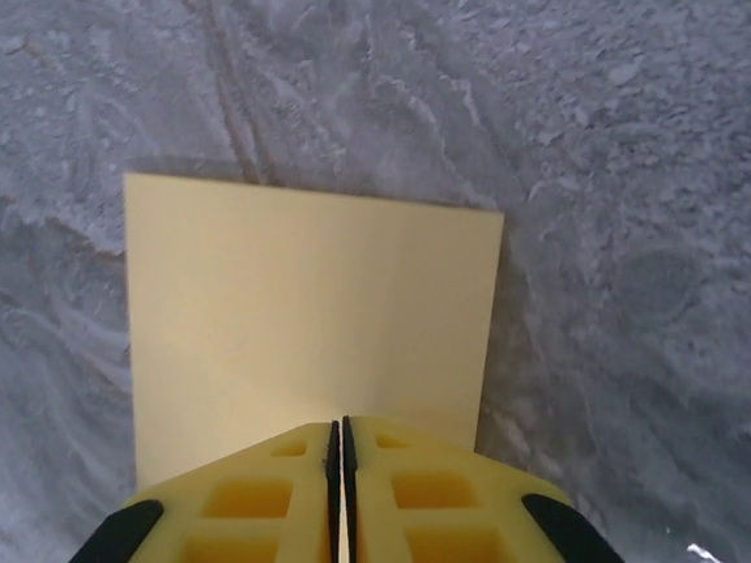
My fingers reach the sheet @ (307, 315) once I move 0.7 cm to the left, 1.2 cm up and 2.5 cm forward.
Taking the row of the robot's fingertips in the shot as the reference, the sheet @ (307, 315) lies above it.
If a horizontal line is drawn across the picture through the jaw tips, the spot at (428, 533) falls below it.
